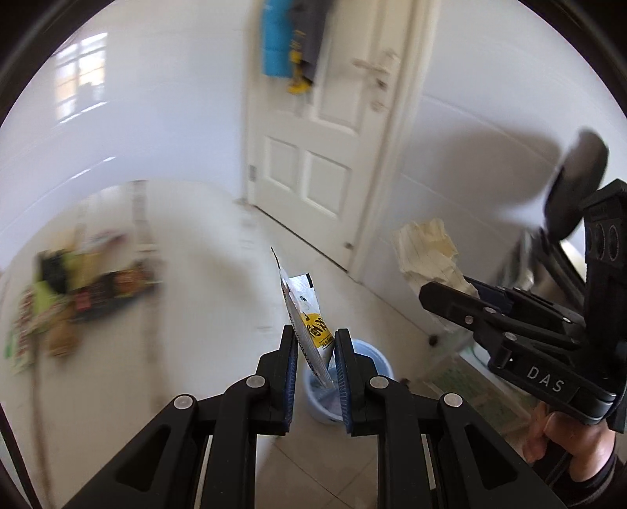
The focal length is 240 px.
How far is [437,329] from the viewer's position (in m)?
0.923

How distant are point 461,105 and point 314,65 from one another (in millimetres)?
499

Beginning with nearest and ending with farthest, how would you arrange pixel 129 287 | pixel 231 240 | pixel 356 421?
pixel 356 421
pixel 129 287
pixel 231 240

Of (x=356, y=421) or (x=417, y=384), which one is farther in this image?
(x=417, y=384)

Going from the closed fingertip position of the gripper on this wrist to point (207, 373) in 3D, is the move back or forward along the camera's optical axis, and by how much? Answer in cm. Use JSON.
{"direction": "forward", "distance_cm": 2.3}

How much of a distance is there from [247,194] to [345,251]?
74.8 cm

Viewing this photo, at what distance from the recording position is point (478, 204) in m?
0.589

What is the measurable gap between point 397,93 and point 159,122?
979 millimetres

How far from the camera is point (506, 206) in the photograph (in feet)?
1.708

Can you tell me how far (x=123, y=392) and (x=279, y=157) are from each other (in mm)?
1149

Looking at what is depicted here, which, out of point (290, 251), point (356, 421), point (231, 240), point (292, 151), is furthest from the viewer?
point (290, 251)

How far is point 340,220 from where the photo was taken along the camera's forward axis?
3.375 feet

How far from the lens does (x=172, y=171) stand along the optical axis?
1.003 m

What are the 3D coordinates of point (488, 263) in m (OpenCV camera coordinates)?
(0.543, -0.031, 0.644)

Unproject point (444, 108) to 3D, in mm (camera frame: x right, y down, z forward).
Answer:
(358, -457, 507)

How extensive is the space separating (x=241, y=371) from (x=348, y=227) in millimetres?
918

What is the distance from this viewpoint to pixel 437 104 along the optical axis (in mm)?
513

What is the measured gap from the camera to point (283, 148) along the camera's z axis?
103.5cm

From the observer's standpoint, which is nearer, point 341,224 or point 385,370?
point 385,370

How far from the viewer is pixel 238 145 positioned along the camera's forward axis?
1.207 metres

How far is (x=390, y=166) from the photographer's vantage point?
2.407 ft

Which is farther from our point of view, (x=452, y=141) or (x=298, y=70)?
(x=298, y=70)

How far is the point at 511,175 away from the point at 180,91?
128.9 cm

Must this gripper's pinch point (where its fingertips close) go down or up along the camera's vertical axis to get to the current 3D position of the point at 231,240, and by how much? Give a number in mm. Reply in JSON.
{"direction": "up", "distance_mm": 69}

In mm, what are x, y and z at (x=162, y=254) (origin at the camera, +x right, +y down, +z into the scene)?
(-163, -20, 229)

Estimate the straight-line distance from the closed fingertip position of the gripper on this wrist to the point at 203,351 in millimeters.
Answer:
93

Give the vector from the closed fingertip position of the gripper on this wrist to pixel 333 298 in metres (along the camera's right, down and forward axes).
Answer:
(0.075, 0.071, 0.907)
